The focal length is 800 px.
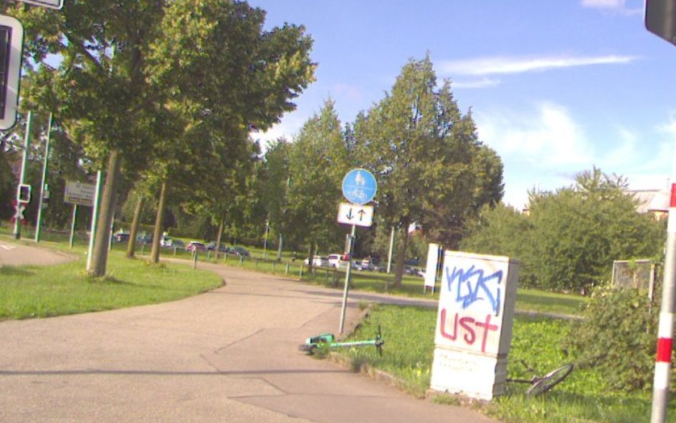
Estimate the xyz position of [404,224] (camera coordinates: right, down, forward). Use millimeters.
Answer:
(2693, 481, 31757)

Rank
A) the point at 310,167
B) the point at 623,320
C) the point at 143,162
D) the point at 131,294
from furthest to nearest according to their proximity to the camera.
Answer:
the point at 310,167 → the point at 143,162 → the point at 131,294 → the point at 623,320

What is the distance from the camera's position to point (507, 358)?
8.07 meters

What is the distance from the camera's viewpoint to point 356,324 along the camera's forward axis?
14.7m

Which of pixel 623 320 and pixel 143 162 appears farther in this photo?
pixel 143 162

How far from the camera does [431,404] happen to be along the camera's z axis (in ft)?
26.1

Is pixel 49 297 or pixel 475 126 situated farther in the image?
pixel 475 126

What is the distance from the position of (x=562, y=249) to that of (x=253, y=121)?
44861mm

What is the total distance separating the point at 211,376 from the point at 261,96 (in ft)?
35.3

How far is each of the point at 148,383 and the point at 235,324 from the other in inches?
231

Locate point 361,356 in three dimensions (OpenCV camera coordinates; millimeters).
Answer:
(315, 1762, 10062)

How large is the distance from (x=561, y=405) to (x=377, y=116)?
23239mm

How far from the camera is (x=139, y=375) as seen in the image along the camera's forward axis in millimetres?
8510

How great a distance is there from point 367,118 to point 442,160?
4.83 m

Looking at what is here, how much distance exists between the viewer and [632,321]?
11.0m

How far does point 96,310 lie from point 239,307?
11.0ft

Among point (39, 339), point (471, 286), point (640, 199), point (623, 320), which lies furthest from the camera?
point (640, 199)

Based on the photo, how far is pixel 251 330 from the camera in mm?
13409

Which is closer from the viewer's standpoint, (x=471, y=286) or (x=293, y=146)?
(x=471, y=286)

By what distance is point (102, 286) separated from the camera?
61.8 ft

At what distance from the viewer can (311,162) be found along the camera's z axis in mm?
41417

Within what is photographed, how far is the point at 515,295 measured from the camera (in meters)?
8.09

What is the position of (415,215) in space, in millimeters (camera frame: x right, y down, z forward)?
(2991, 133, 30385)
